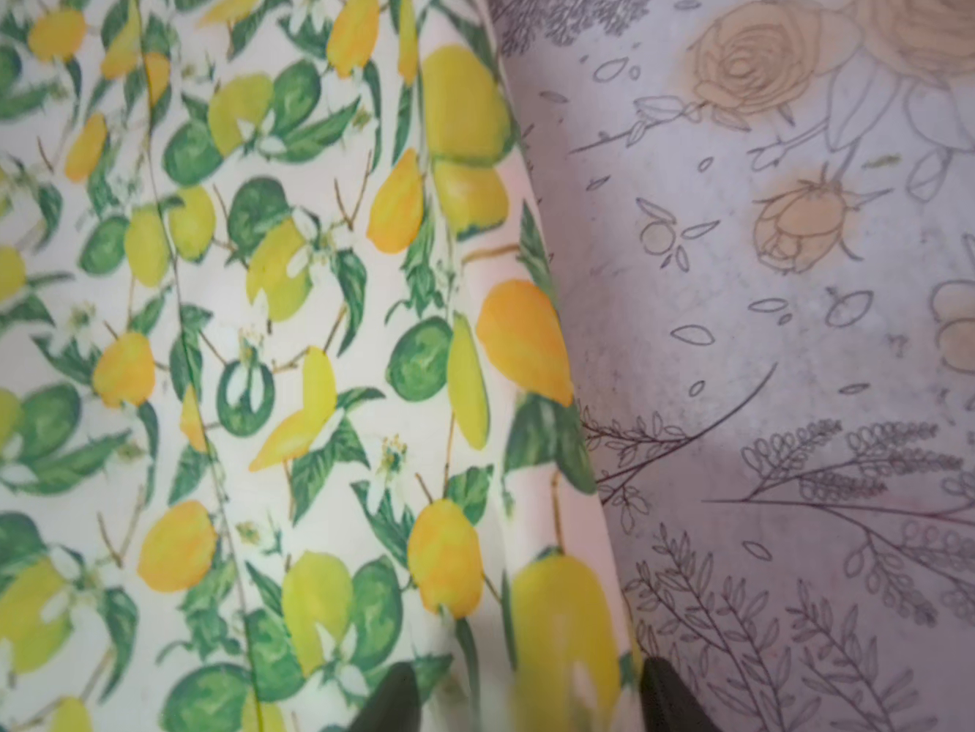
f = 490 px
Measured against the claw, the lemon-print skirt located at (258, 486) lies left.
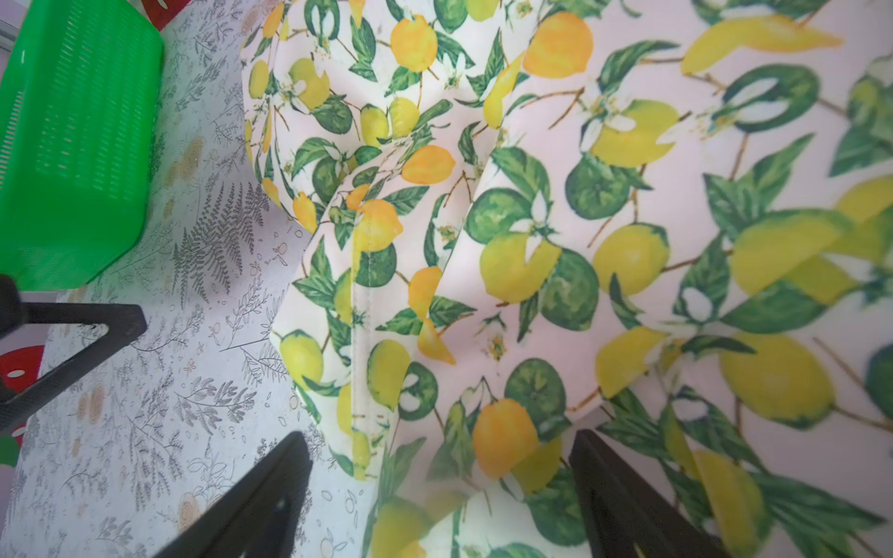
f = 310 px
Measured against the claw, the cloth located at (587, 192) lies right.
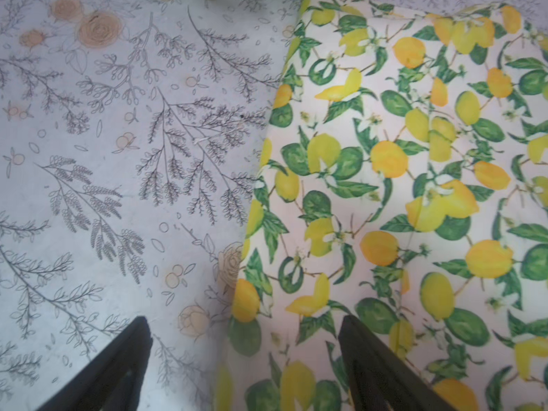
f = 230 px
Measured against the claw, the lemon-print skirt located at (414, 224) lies right.
